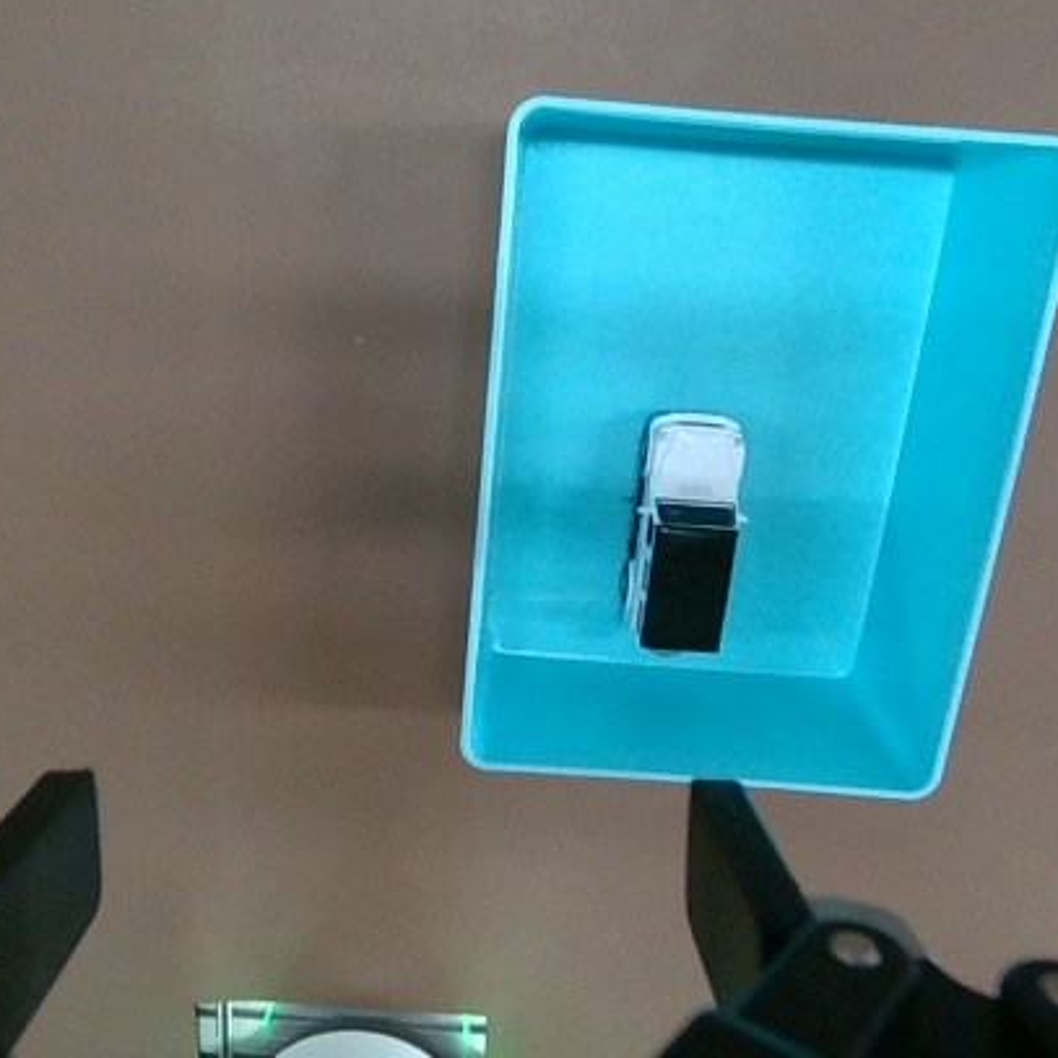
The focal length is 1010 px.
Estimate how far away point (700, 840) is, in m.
0.138
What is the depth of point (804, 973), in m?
0.102
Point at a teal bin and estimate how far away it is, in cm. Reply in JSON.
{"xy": [835, 284], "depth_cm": 52.6}
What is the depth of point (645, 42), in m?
0.493
